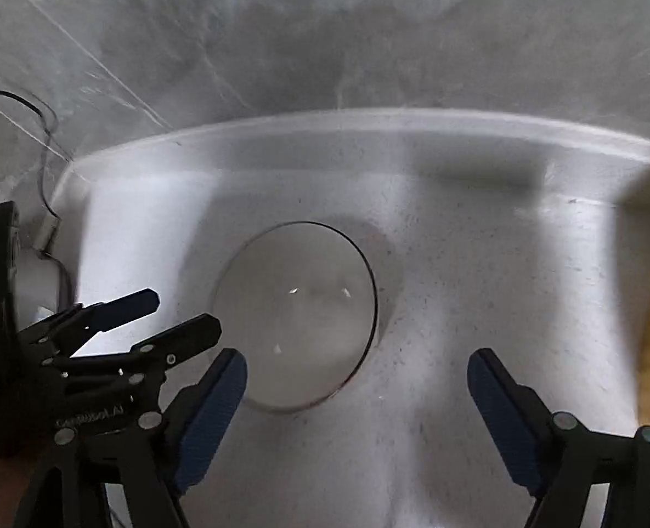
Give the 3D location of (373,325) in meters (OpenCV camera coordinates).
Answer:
(0.027, 0.035, 0.189)

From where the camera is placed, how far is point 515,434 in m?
0.069

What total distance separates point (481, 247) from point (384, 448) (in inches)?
4.96

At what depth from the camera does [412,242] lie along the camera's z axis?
0.192 metres

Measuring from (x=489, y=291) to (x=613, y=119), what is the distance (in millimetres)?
122

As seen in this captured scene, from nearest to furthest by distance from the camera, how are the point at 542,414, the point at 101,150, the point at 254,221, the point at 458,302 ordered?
1. the point at 542,414
2. the point at 458,302
3. the point at 254,221
4. the point at 101,150

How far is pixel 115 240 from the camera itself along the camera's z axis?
14.41 inches

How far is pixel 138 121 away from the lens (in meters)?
0.268

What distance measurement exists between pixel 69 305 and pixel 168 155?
12.27 inches

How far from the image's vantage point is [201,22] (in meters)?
0.136

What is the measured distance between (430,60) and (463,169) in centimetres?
6.8

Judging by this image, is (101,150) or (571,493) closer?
(571,493)

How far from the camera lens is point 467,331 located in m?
0.166

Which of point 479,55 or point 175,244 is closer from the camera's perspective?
point 479,55

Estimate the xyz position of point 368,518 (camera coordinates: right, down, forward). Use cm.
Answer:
(2.2, 15.1, 15.8)

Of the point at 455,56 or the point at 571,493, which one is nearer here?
the point at 571,493

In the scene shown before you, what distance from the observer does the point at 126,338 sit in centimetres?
30.2

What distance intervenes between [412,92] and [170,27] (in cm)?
14.2

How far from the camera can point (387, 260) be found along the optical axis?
0.647 ft

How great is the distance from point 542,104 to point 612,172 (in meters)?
0.057

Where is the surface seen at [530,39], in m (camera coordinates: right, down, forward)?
(0.088, -0.100, 0.104)

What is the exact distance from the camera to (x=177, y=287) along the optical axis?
0.281 m

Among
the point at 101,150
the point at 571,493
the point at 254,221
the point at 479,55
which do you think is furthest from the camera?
the point at 101,150
